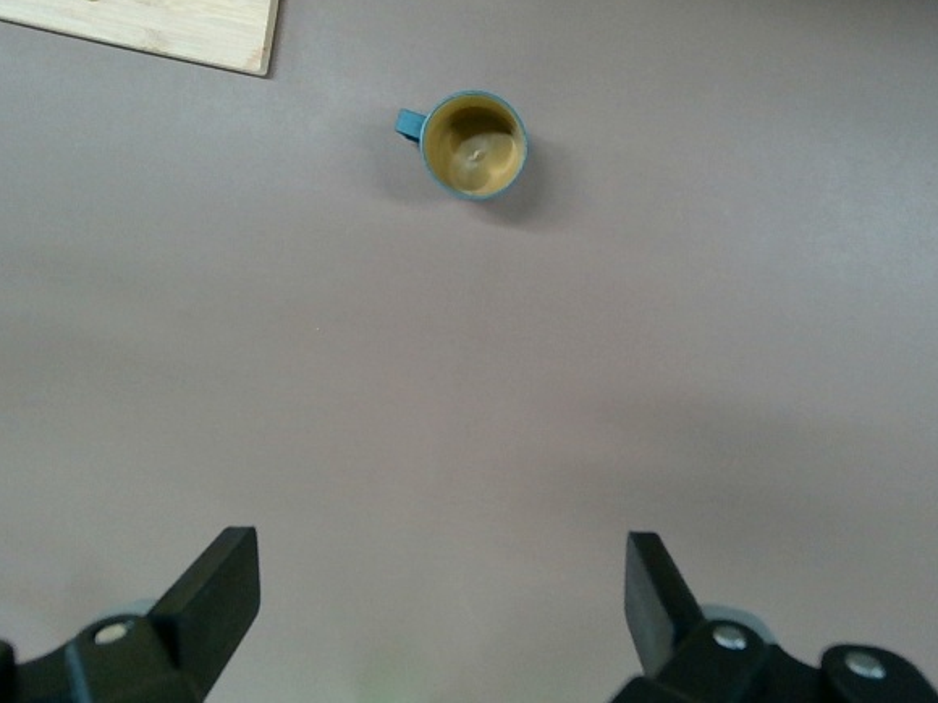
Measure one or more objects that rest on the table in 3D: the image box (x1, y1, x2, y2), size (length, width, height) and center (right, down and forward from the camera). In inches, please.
- blue mug: [395, 91, 527, 200], [3.7, 3.2, 3.4], [0.0, -6.6, 20.3] in

